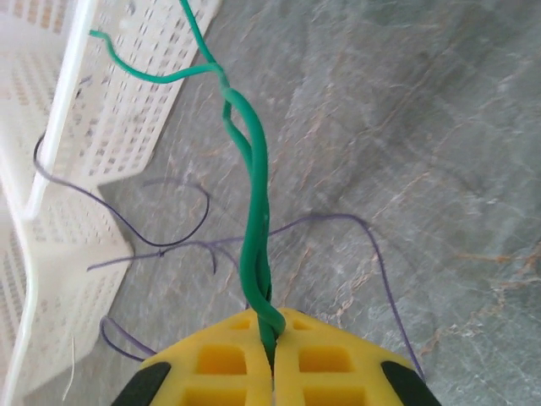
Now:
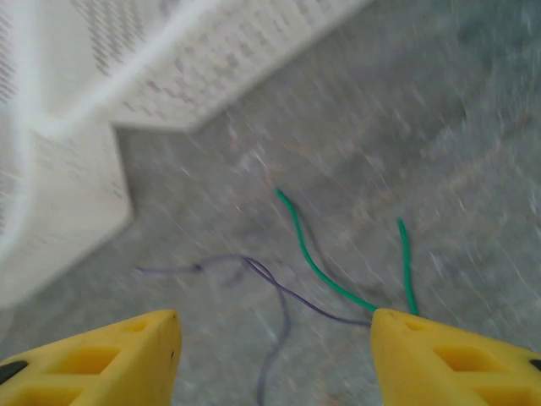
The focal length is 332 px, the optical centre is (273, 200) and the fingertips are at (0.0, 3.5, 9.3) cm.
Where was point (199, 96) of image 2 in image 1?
[134, 144]
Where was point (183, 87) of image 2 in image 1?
[115, 144]
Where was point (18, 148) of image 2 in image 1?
[19, 238]
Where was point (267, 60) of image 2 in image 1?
[168, 96]
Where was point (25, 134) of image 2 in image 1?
[19, 224]
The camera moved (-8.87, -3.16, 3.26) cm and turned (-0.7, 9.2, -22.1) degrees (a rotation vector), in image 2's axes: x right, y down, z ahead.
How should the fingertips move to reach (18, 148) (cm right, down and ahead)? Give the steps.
Same point in image 1: (19, 238)
Lens distortion: small
Corrected for the turn = (19, 238) rotated by (0.7, -9.2, 22.1) degrees = (-71, 115)
Disparity in x = -71 - 18 = -89 px
Pixels from centre = -71 - 273 = -344 px
Depth = (focal length · move right - pixels from centre · move ahead) / disparity = (332 · (-8.87) - (-344) · 3.26) / (-89) = (-2944.84 - (-1121.44)) / (-89) = -1823.4 / (-89) = 20.5 cm
Right of the camera ≈ -16.1 cm
Down from the camera ≈ -3.2 cm
Offset = (right, down, depth) - fingertips = (-16.1, -3.2, 20.5) - (0.0, 3.5, 9.3) = (-16.1, -6.7, 11.2) cm
Between the fingers? no
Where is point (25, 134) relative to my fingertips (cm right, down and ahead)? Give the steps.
Same point in image 1: (19, 224)
Lens distortion: small
Corrected for the turn = (19, 224) rotated by (0.7, -9.2, 22.1) degrees = (-65, 100)
Disparity in x = -65 - 25 = -90 px
Pixels from centre = -65 - 273 = -338 px
Depth = (focal length · move right - pixels from centre · move ahead) / disparity = (332 · (-8.87) - (-338) · 3.26) / (-90) = (-2944.84 - (-1101.88)) / (-90) = -1842.96 / (-90) = 20.5 cm
Right of the camera ≈ -15.6 cm
Down from the camera ≈ -4.1 cm
Offset = (right, down, depth) - fingertips = (-15.6, -4.1, 20.5) - (0.0, 3.5, 9.3) = (-15.6, -7.6, 11.2) cm
Between the fingers? no
